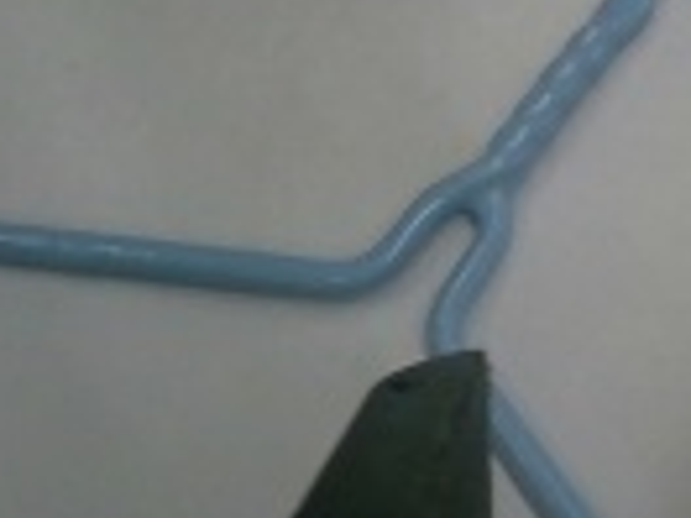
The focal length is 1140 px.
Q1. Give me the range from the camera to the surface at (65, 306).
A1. ~15.4 cm

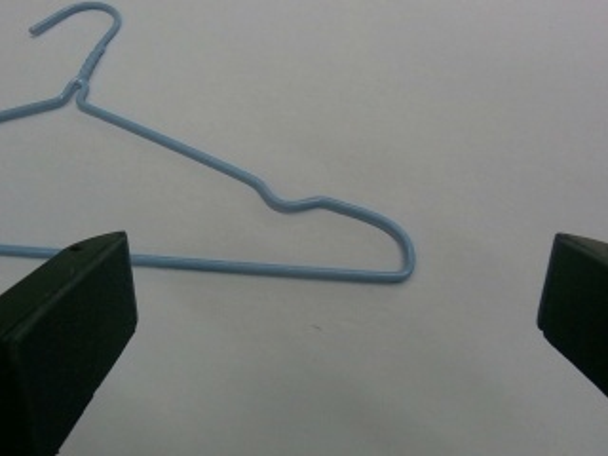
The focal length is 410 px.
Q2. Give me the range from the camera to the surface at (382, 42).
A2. ~27.6 cm

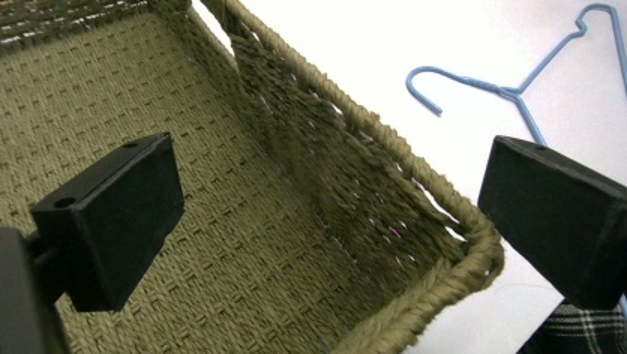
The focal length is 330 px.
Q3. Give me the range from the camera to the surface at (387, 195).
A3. ~11.8 cm

